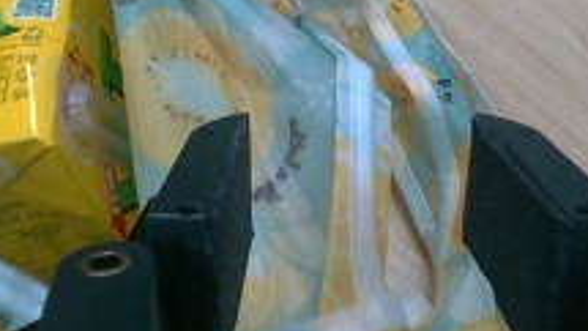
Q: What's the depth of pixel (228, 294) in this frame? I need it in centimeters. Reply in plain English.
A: From the viewpoint of this photo, pixel (228, 294) is 8.0 centimeters away.
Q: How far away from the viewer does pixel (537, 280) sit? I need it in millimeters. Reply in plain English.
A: Pixel (537, 280) sits 76 millimeters from the camera.
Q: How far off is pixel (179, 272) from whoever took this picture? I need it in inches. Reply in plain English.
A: Pixel (179, 272) sits 2.9 inches from the camera.
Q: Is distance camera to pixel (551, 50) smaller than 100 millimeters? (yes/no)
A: No
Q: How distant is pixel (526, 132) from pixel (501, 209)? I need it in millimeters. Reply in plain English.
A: A string stretched from pixel (501, 209) to pixel (526, 132) would measure 15 millimeters.
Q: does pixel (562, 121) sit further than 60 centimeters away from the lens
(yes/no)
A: No
